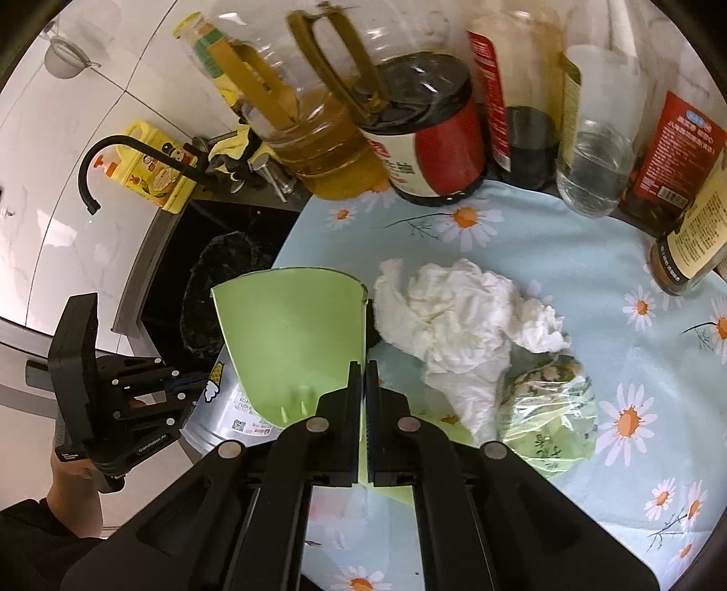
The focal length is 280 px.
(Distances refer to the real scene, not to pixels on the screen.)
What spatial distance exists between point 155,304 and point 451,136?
664mm

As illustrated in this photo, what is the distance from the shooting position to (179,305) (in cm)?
58.1

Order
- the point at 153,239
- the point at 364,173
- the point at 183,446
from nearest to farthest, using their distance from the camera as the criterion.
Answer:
the point at 364,173, the point at 183,446, the point at 153,239

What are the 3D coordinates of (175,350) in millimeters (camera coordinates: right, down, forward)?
(-355, 95, 447)

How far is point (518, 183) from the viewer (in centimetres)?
20.2

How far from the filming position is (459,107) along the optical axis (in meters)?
0.15

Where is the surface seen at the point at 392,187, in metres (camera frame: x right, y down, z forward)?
(0.033, -0.117, 0.270)

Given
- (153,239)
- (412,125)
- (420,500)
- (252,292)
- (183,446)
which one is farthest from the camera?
(153,239)

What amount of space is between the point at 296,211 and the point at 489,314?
26.2 centimetres

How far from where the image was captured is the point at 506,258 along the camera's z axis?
20.2 centimetres

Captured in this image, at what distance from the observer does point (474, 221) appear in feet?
0.72

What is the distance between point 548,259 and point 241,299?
0.22 meters

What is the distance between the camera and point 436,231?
0.769ft

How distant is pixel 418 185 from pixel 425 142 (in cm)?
5.2

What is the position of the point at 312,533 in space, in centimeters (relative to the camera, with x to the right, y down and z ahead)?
(-4.7, 22.8, 20.1)

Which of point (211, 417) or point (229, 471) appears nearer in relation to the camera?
point (229, 471)

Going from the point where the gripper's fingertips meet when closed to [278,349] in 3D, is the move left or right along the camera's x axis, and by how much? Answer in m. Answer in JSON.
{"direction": "left", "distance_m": 0.044}

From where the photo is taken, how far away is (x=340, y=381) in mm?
139

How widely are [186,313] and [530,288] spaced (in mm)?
581

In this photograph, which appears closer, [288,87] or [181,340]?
[288,87]

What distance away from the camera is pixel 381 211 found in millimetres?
269

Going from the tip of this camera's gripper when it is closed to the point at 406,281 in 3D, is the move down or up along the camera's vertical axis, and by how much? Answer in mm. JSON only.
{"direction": "up", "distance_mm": 53}

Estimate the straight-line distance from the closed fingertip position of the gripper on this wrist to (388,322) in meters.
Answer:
0.07

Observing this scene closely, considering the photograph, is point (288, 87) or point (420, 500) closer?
point (420, 500)

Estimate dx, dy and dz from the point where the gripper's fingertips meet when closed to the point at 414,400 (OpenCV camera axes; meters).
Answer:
(0.041, 0.041, 0.076)

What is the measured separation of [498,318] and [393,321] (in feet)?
0.23

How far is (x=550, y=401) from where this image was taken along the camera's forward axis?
13.4 cm
